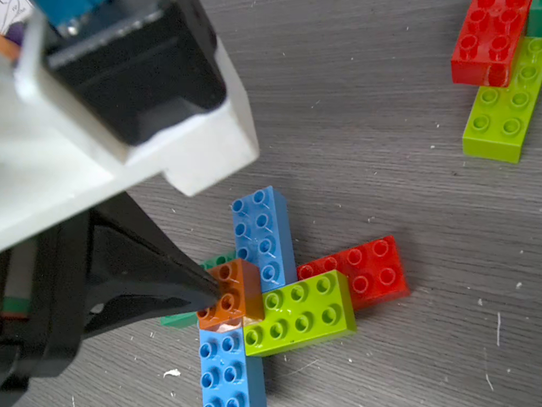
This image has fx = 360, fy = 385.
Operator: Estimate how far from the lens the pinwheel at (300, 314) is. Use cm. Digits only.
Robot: 18.7
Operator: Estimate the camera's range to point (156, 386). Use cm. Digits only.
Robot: 28.1
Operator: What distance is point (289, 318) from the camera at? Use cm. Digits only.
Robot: 19.1
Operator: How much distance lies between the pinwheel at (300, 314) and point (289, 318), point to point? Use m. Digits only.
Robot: 0.008
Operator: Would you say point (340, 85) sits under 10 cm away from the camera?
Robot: no
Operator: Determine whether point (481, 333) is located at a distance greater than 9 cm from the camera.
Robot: yes
